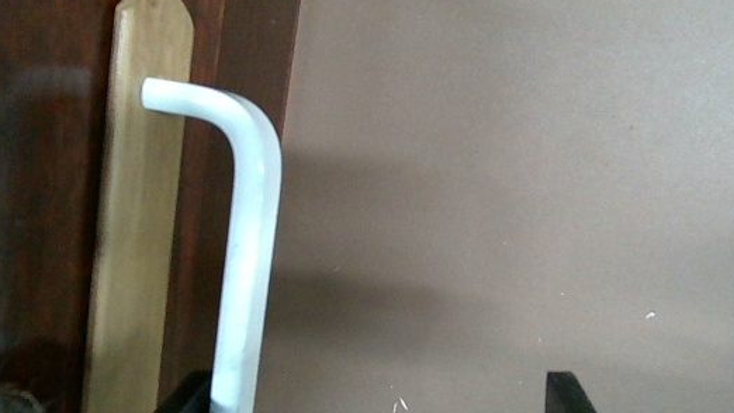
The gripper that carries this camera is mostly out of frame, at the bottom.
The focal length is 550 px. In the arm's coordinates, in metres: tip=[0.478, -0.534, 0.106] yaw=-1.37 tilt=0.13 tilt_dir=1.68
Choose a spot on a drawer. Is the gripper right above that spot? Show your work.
Drawer: pixel (175, 20)
Spot straight below the gripper: (428, 298)
Gap right in the image ~ -0.053 m
Gap up in the image ~ 0.112 m
Image right, in the arm's axes = (cos(yaw), sin(yaw)) = (cos(-1.37), sin(-1.37)) = (0.199, -0.980)
Image up, in the arm's axes = (-sin(yaw), cos(yaw)) = (0.980, 0.199)
Move = gap right * image right + gap up * image up = -0.053 * (0.199, -0.980) + 0.112 * (0.980, 0.199) = (0.099, 0.074) m
Target = tip + move = (0.478, -0.534) + (0.099, 0.074) = (0.577, -0.460) m
Distance to move = sqrt(0.099**2 + 0.074**2) = 0.124 m
Lined up (within 0.02 m)? 0.124 >= 0.02, so no
